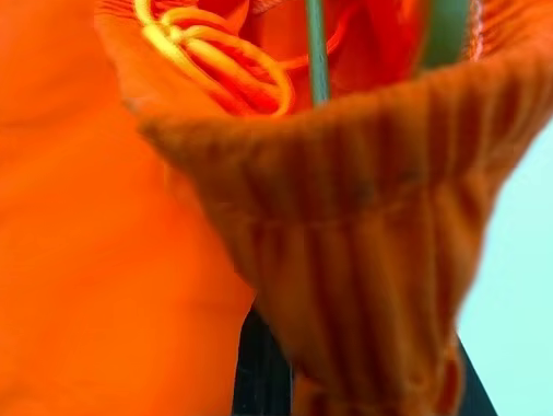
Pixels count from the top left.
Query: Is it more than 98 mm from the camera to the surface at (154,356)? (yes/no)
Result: yes
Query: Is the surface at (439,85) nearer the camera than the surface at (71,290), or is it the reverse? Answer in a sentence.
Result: Of the surface at (439,85) and the surface at (71,290), the camera is closer to the surface at (439,85).
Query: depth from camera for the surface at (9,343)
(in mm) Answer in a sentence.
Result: From the lens, the surface at (9,343) is about 177 mm away.
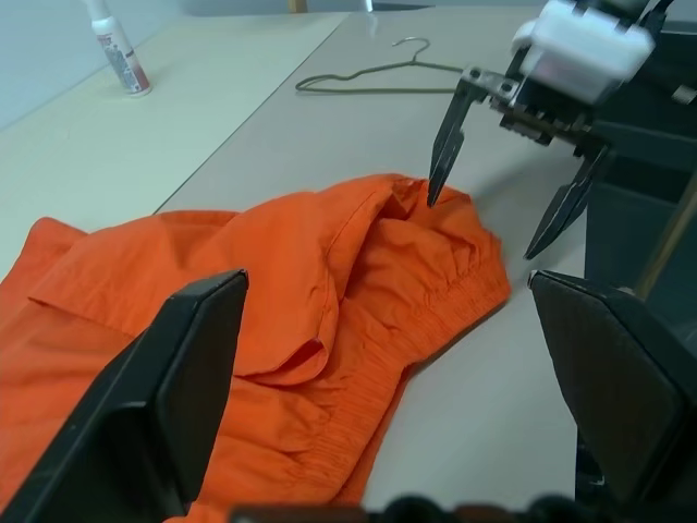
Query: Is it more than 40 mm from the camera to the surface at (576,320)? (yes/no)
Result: yes
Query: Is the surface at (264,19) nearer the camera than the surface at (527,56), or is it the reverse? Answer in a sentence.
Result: Of the surface at (264,19) and the surface at (527,56), the camera is closer to the surface at (527,56).
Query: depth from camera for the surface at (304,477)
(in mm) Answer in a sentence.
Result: From the lens, the surface at (304,477) is about 210 mm away.
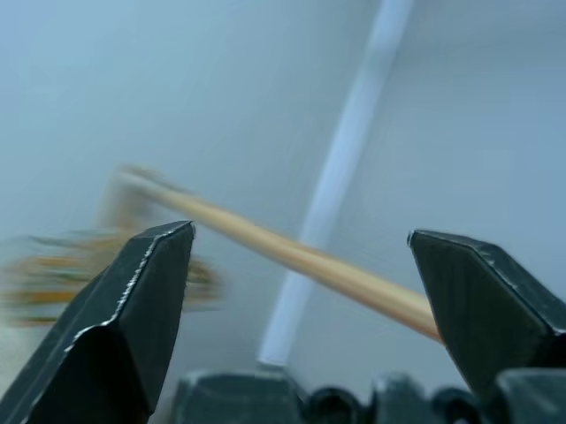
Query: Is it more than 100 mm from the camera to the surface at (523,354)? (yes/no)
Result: no
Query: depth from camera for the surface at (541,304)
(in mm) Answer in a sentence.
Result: From the lens, the surface at (541,304) is about 61 mm away.
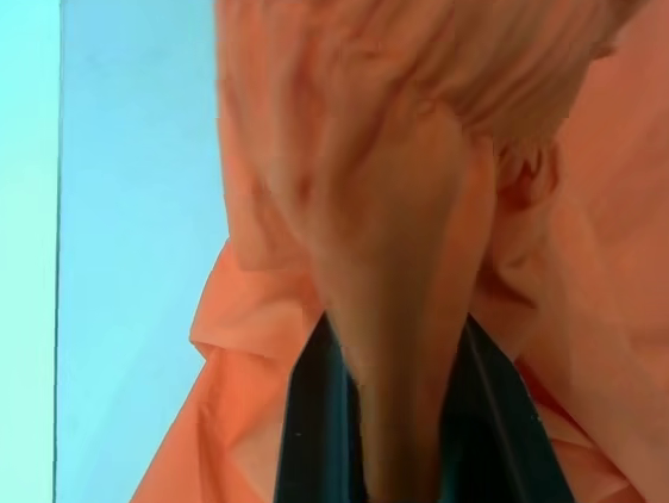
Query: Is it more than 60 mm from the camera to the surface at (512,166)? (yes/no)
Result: yes
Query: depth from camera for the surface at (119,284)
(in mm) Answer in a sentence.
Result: From the lens, the surface at (119,284) is about 243 mm away.
